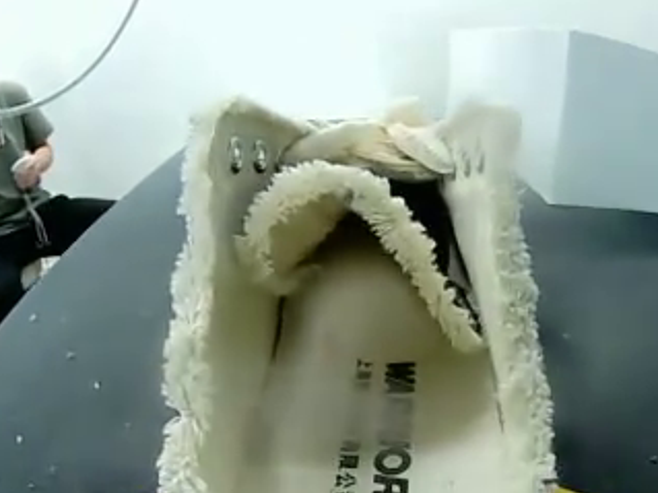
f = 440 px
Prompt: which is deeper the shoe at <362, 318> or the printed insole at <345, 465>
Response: The shoe.

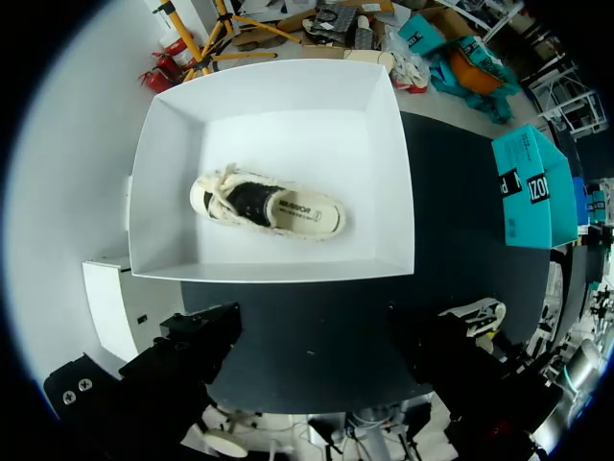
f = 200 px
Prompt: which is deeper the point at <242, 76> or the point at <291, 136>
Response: The point at <291, 136>.

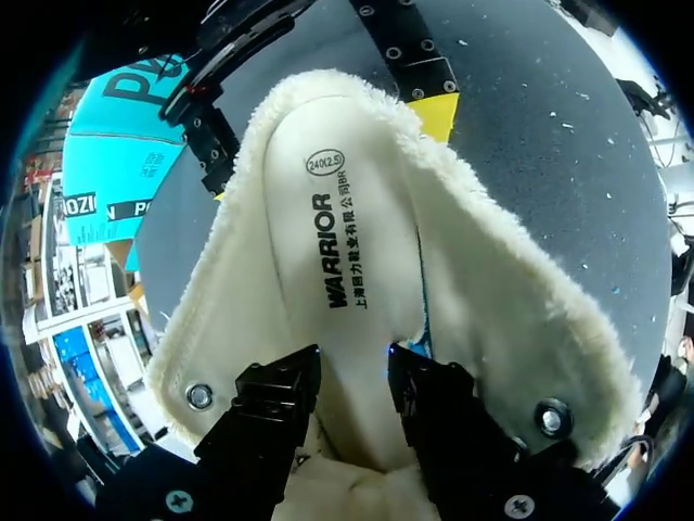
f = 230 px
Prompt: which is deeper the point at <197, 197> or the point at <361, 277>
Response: The point at <197, 197>.

